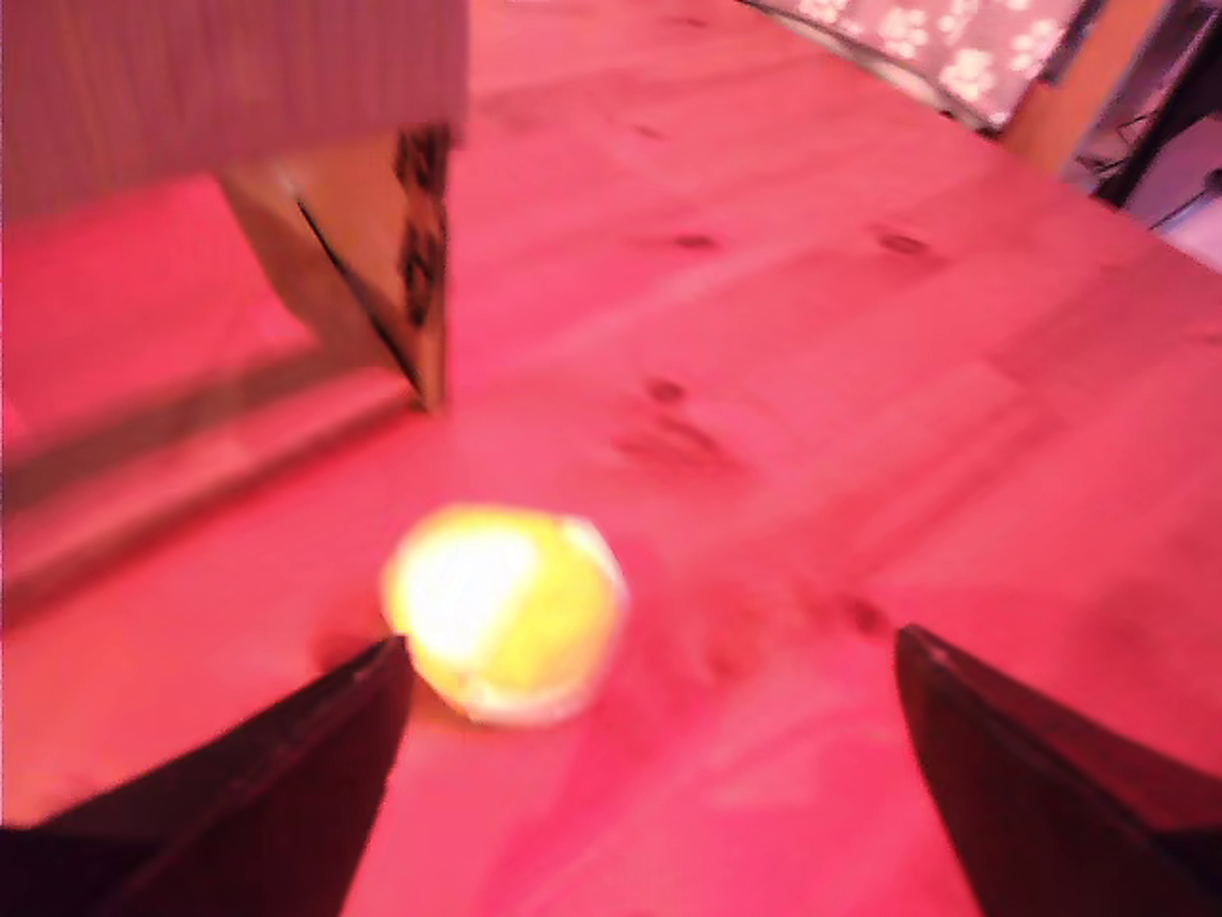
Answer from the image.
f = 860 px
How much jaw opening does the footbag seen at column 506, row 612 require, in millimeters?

About 62 millimeters

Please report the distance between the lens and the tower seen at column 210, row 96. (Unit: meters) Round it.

About 0.18 meters

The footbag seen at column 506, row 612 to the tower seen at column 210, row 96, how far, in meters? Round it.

About 0.13 meters

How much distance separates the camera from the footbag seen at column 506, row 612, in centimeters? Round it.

About 21 centimeters

